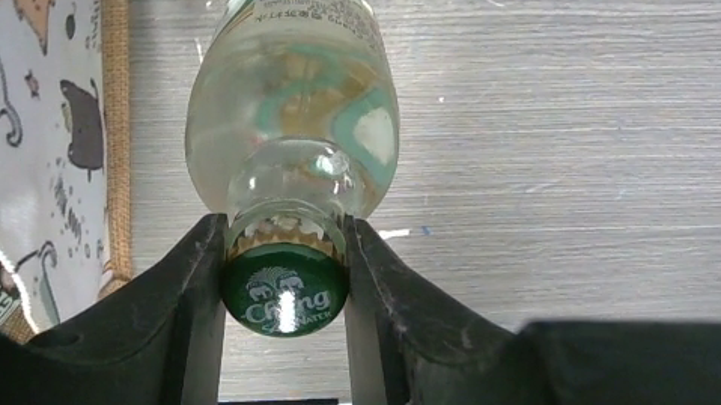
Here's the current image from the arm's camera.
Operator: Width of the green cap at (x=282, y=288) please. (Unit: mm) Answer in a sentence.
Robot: The physical width of the green cap at (x=282, y=288) comes out to 20 millimeters.
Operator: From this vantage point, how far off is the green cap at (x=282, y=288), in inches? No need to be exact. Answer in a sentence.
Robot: The green cap at (x=282, y=288) has a depth from the camera of 5 inches.
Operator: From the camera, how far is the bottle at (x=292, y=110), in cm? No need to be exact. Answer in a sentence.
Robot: Relative to the camera, the bottle at (x=292, y=110) sits at a depth of 16 centimeters.
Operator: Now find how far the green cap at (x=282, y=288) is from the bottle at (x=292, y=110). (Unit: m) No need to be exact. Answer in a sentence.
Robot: Going straight from the bottle at (x=292, y=110) to the green cap at (x=282, y=288) covers 0.06 meters.
